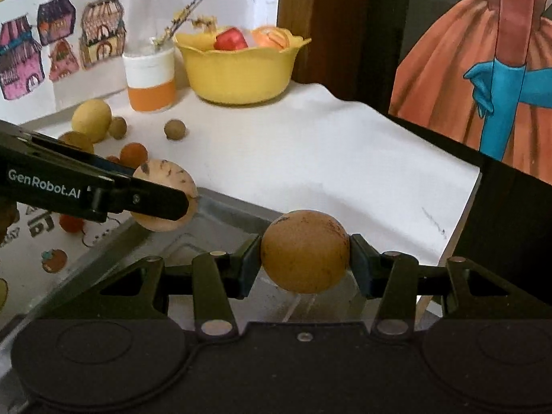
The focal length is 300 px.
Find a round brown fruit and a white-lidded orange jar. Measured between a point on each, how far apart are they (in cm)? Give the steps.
Round brown fruit: pixel (305, 246), depth: about 12.6 cm
White-lidded orange jar: pixel (149, 66), depth: about 36.8 cm
Difference in the image plane: about 28.4 cm
Depth difference = 36.8 - 12.6 = 24.2 cm
Straight-line distance = sqrt(difference in the image plane^2 + depth difference^2) = sqrt(28.4^2 + 24.2^2) = 37.3 cm
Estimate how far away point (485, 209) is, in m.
0.66
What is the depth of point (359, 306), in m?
0.18
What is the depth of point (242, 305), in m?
0.18
